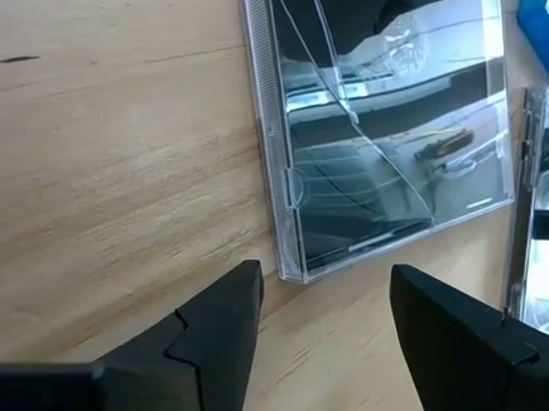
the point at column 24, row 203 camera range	7.3 centimeters
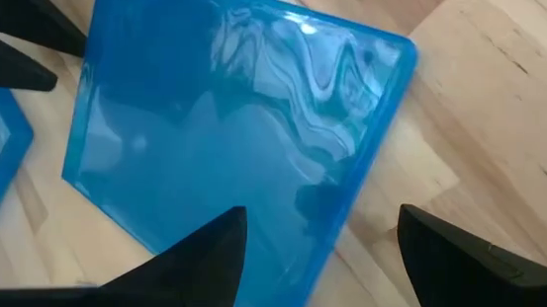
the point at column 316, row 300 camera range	13.4 centimeters
